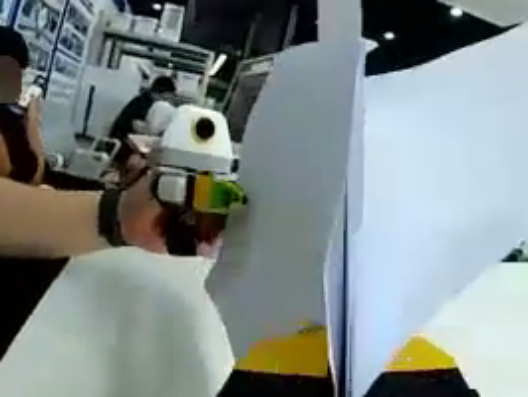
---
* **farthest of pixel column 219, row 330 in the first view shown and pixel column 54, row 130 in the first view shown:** pixel column 54, row 130 in the first view shown
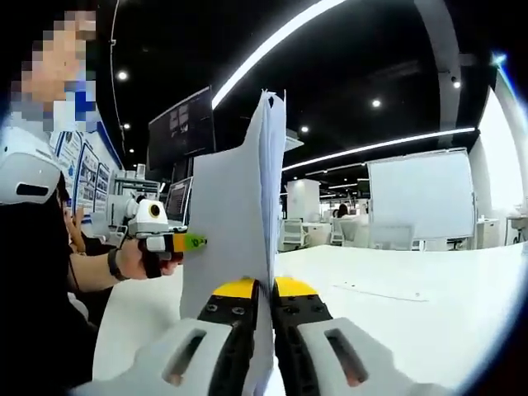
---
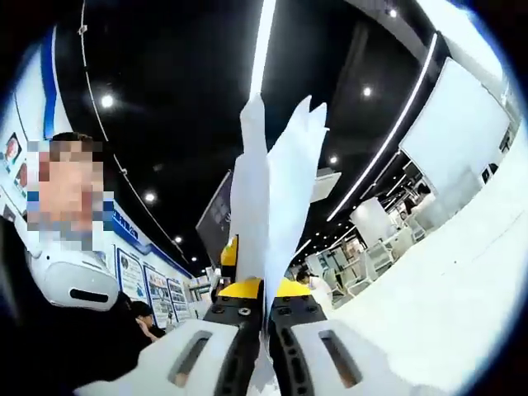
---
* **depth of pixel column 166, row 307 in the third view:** 2.3 metres
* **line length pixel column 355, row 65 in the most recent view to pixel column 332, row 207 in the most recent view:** 4.1 metres
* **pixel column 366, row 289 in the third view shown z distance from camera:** 0.6 metres
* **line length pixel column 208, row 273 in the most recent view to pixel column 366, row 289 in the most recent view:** 4.7 metres
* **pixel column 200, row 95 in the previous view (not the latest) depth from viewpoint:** 0.7 metres
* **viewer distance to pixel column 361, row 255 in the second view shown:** 0.8 metres
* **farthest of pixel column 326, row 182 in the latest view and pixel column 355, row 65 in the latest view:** pixel column 326, row 182 in the latest view
